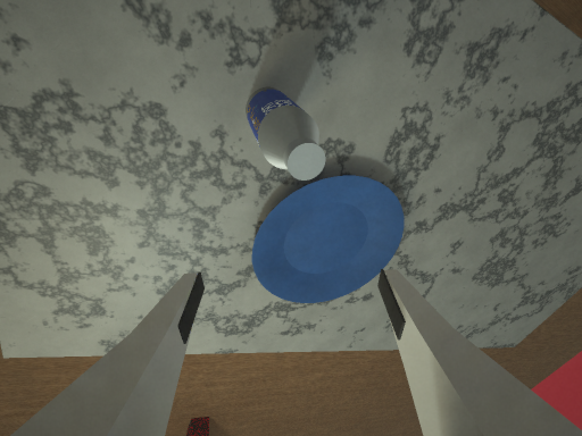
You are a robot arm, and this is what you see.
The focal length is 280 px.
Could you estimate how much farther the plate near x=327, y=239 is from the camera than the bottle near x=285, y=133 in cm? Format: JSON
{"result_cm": 25.2}

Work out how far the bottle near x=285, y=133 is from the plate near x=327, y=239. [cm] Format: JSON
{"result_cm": 28.0}

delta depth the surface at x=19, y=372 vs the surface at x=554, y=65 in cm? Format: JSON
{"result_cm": 92.1}

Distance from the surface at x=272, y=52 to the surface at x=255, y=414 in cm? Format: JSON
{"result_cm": 250.1}

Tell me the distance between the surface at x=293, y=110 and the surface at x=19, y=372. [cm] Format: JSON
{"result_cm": 186.5}

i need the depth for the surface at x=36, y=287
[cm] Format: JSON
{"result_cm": 39.7}

